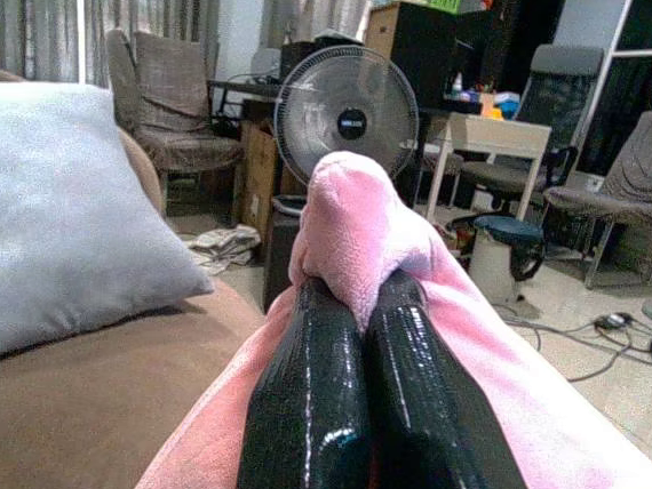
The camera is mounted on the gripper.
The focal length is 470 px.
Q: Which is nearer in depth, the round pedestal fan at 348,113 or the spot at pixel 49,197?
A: The spot at pixel 49,197
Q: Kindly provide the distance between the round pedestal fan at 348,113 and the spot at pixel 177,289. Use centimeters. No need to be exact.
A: 98 centimeters
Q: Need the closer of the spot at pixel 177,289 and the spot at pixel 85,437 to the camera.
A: The spot at pixel 85,437
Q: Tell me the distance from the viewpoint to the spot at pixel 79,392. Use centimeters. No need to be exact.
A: 44 centimeters
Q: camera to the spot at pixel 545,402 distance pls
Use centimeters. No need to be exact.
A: 10 centimeters
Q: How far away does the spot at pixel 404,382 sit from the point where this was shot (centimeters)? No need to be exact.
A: 6 centimeters
